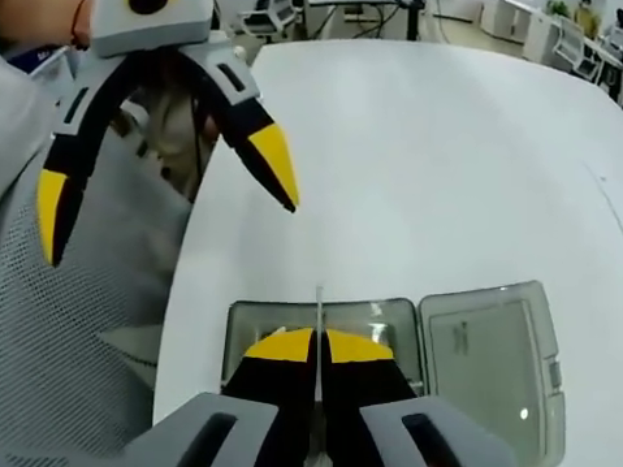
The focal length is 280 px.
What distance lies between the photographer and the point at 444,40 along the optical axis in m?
2.392

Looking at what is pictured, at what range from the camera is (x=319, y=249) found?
23.9 cm

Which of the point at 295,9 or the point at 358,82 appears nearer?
the point at 358,82

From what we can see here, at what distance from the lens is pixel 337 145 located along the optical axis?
0.314 meters

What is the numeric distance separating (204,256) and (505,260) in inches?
11.07

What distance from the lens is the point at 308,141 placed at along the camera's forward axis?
1.055 feet

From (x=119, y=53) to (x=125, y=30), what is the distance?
0.021 metres

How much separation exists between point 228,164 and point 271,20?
2171 mm

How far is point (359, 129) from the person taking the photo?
1.077ft

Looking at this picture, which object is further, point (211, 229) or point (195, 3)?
point (211, 229)

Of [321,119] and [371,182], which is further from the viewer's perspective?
[321,119]

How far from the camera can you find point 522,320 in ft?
0.511

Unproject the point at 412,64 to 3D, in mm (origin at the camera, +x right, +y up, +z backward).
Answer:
(200, 330, -441)

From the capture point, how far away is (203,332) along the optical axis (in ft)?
0.669

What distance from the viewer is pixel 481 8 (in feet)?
8.792

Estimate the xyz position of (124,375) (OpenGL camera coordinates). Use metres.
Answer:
(-0.166, -0.131, -0.180)

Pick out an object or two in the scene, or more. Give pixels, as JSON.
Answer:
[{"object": "thin clear divider", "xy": [320, 310]}]

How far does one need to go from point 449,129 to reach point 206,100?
1.015 feet
